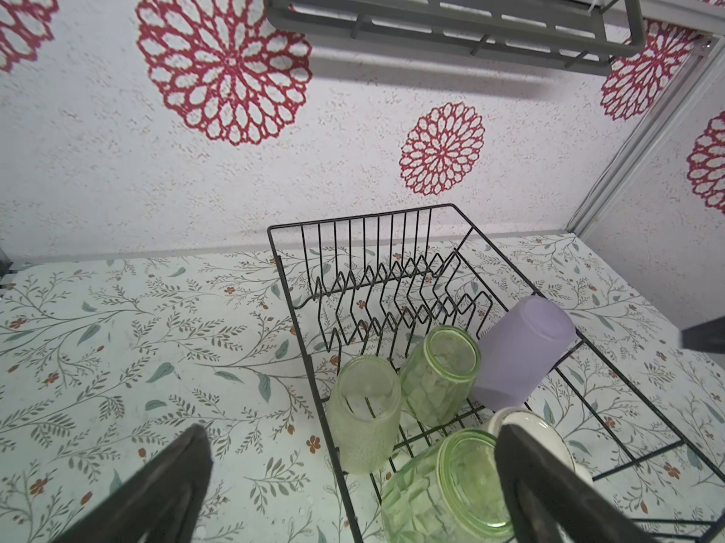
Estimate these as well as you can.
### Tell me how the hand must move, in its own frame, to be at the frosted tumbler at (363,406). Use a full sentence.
Move 0.7 centimeters to the right, 12.2 centimeters down and 11.8 centimeters forward.

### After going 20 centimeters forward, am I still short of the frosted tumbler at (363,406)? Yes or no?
No

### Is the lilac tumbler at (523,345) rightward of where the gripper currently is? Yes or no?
Yes

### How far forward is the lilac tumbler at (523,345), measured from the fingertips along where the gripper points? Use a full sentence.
In the gripper's forward direction, the gap from the tips to the lilac tumbler at (523,345) measures 18.6 centimeters.

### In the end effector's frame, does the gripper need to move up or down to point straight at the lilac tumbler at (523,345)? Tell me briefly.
It's down.

